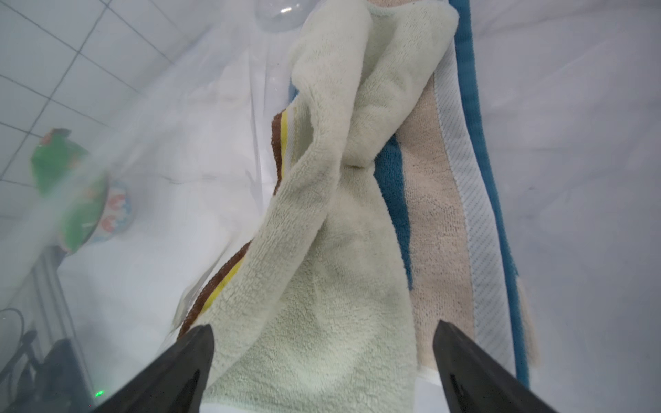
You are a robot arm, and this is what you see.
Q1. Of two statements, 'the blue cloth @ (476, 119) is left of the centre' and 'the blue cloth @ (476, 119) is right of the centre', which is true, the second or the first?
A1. the second

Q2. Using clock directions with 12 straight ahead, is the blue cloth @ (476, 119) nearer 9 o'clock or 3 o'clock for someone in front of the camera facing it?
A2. 9 o'clock

